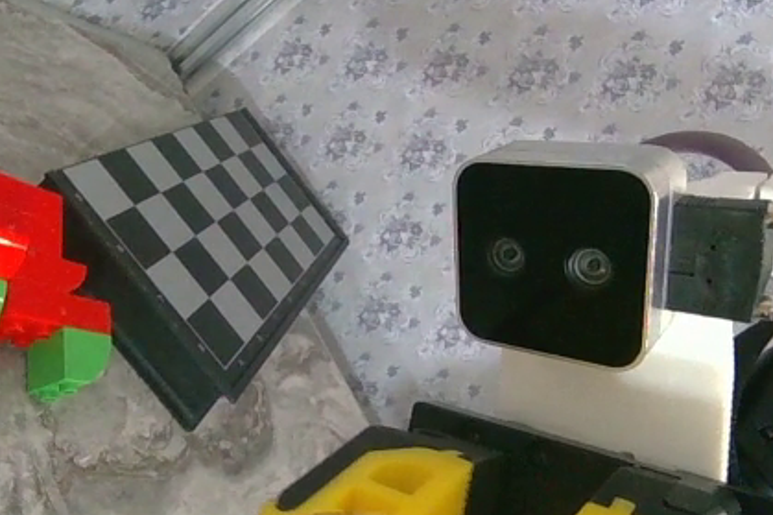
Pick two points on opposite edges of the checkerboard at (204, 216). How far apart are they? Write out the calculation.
Physical span: about 17.6 cm
Opposite edges: (144, 142), (290, 321)
Span in the image = sqrt((290 - 144)^2 + (321 - 142)^2) = 231 px
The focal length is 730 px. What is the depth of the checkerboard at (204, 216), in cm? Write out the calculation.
Distance from the camera = focal length * physical span / span in the image = 730 * 17.6 / 231 = 55.6 cm
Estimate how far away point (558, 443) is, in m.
0.151
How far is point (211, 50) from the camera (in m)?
0.822
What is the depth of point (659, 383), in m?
0.146
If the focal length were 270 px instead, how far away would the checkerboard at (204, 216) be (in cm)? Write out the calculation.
Distance from the camera = focal length * physical span / span in the image = 270 * 17.6 / 231 = 20.6 cm
